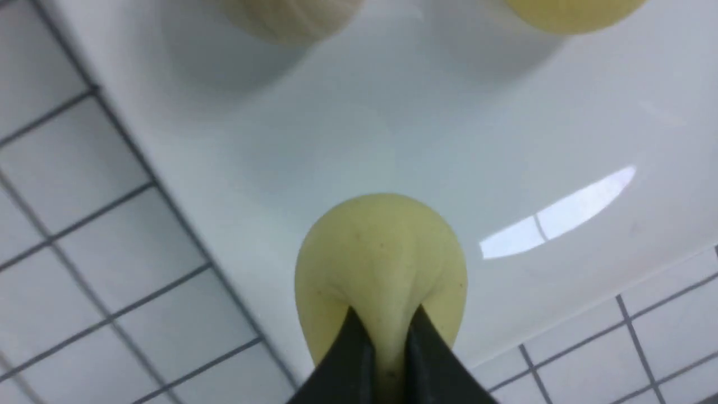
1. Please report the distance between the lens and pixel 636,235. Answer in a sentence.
The range from the camera to pixel 636,235 is 22.2 cm.
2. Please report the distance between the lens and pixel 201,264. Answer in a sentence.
The range from the camera to pixel 201,264 is 21.6 cm.
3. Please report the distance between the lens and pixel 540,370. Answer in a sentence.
The range from the camera to pixel 540,370 is 25.1 cm.
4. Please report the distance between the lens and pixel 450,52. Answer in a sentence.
The range from the camera to pixel 450,52 is 19.7 cm.
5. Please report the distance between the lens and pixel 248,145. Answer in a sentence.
The range from the camera to pixel 248,145 is 19.4 cm.
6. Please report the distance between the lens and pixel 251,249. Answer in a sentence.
The range from the camera to pixel 251,249 is 20.6 cm.
